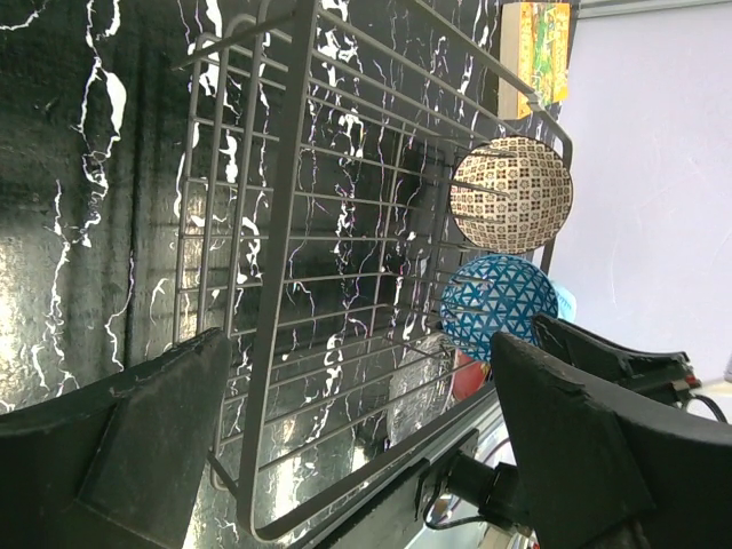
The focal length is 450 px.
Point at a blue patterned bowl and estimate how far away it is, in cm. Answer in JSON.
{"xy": [496, 292], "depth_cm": 42.2}
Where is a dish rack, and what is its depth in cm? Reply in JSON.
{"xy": [415, 239], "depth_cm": 47.6}
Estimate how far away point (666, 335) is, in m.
0.776
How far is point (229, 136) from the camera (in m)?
0.270
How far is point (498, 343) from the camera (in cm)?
14.2
